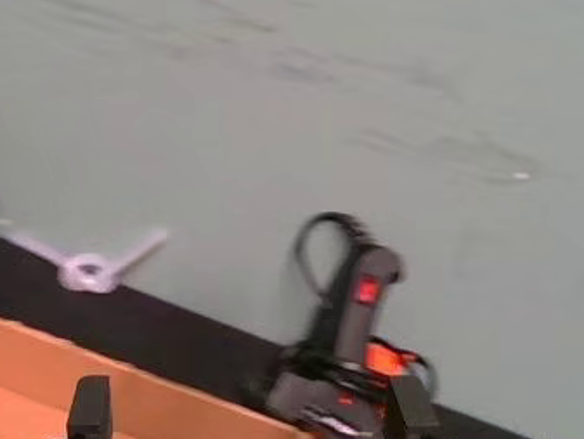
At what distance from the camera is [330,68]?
1.074ft

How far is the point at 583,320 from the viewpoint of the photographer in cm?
36.9

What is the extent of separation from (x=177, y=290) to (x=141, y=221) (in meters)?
0.049

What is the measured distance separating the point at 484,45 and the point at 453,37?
1.4 cm

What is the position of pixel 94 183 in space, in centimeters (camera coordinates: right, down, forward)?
(-11.4, -2.1, 38.3)

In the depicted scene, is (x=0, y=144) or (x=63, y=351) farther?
(x=0, y=144)

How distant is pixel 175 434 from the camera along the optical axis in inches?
12.48

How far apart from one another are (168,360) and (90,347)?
0.043 metres

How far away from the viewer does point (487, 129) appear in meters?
0.329

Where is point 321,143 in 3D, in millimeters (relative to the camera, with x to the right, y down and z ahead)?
(14, -39, 346)

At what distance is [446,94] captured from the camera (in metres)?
0.324

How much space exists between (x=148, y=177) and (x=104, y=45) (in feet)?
0.248

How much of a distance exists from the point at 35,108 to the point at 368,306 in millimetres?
210

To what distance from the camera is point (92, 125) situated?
366 mm

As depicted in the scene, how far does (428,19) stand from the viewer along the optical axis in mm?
310

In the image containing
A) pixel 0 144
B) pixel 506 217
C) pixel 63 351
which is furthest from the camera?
pixel 0 144

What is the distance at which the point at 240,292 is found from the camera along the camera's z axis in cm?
39.9

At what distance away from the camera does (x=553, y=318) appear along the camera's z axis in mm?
371

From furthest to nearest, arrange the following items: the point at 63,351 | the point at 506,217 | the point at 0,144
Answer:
the point at 0,144
the point at 506,217
the point at 63,351

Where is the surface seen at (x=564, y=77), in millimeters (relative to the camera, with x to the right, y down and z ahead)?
(120, -63, 312)

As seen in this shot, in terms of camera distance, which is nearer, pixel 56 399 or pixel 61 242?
pixel 56 399

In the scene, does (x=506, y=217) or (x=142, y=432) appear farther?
(x=506, y=217)

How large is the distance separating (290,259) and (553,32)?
173mm
